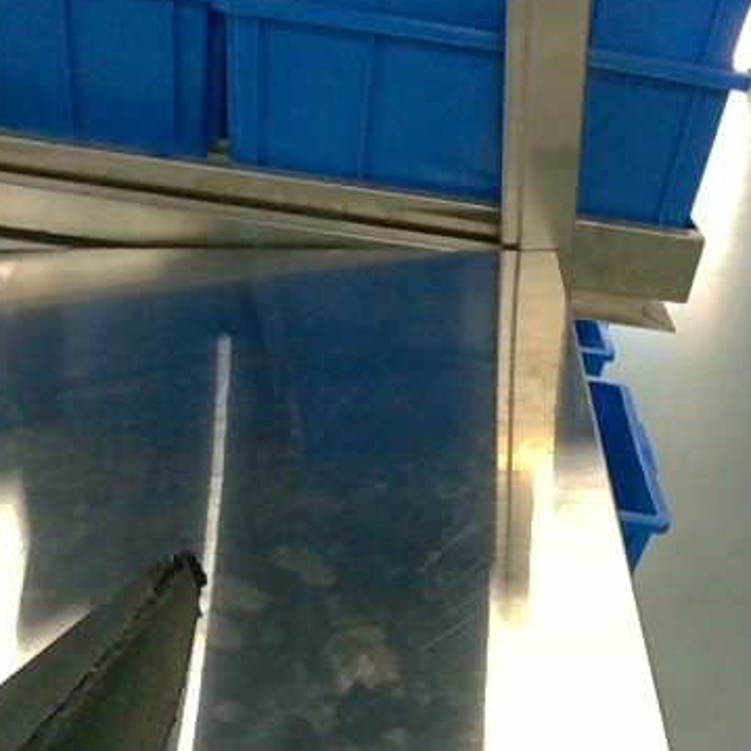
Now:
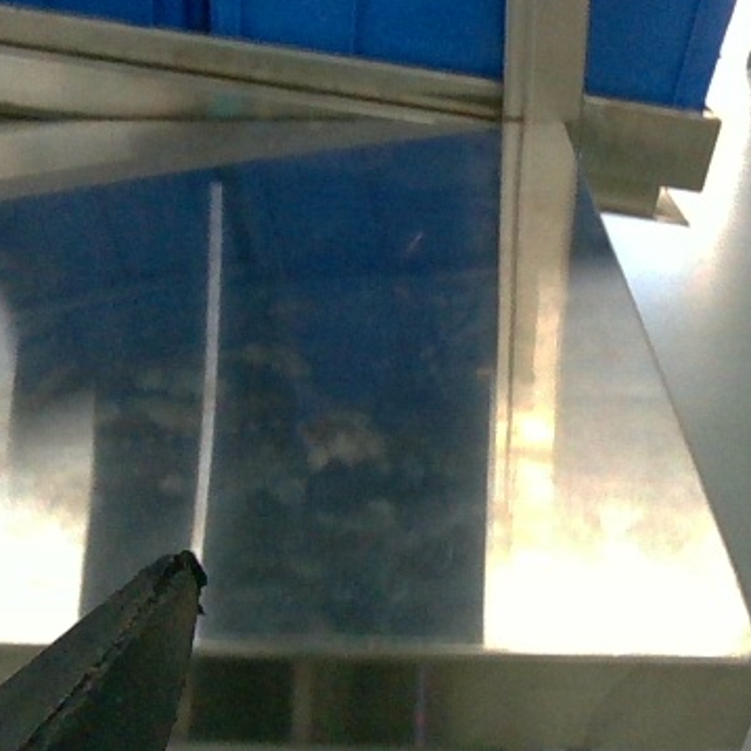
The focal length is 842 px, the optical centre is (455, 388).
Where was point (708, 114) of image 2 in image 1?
[692, 232]
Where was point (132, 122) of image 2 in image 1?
[158, 249]
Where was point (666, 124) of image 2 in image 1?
[653, 242]
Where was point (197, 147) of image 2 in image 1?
[219, 283]
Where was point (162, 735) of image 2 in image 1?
on the gripper
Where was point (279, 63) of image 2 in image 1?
[293, 191]
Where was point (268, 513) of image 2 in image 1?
[304, 743]
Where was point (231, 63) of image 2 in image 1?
[248, 191]
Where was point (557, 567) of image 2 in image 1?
out of view
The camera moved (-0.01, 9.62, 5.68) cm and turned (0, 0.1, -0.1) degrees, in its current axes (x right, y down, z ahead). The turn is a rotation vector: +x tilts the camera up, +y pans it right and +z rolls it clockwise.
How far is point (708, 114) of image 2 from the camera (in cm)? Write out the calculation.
In image 1: (692, 232)
Lens distortion: small
With the camera's turn undone = (692, 232) rotated by (0, -0.1, 0.1) degrees = (691, 232)
Parallax in y = 232 - 114 = 118 px
Pixels from centre = 232 - 388 = -156 px
Depth = (focal length × move down - pixels from centre × move ahead) / parallax = (842 × 9.62 - (-156) × 5.68) / 118 = (8100.04 - (-886.08)) / 118 = 8986.12 / 118 = 76.2 cm
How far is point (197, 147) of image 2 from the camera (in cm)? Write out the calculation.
In image 1: (219, 283)
Lens distortion: small
With the camera's turn undone = (219, 283) rotated by (0, -0.1, 0.1) degrees = (218, 283)
Parallax in y = 283 - 147 = 136 px
Pixels from centre = 283 - 388 = -105 px
Depth = (focal length × move down - pixels from centre × move ahead) / parallax = (842 × 9.62 - (-105) × 5.68) / 136 = (8100.04 - (-596.4)) / 136 = 8696.44 / 136 = 63.9 cm
